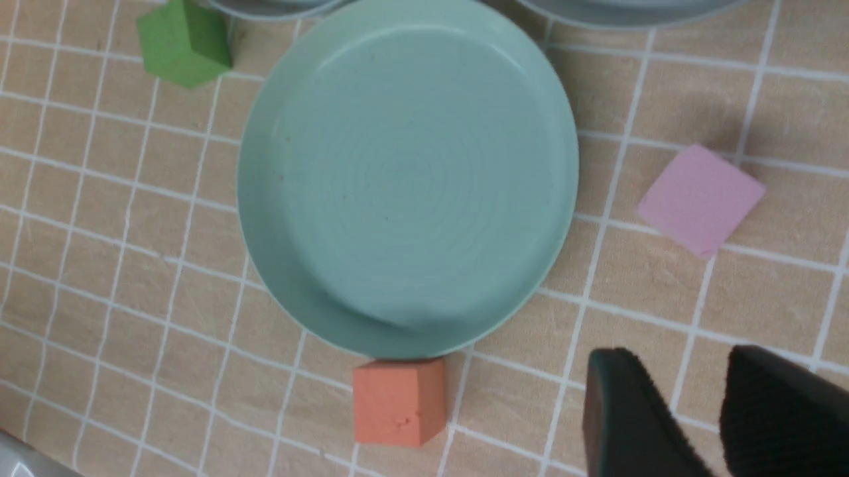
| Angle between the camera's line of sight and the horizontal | 67 degrees |
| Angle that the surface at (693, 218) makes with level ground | 0 degrees |
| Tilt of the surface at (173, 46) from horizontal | 1 degree |
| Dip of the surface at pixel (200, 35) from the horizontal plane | 87 degrees |
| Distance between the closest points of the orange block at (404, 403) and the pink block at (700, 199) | 4.6 inches |
